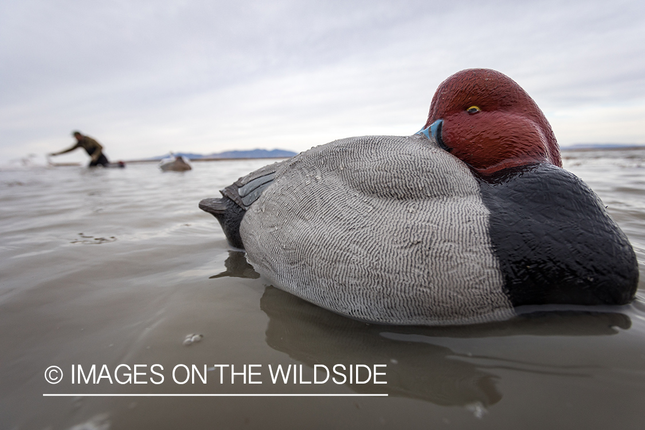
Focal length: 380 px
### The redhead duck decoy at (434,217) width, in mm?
181 millimetres

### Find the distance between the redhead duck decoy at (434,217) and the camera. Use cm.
27.5 centimetres

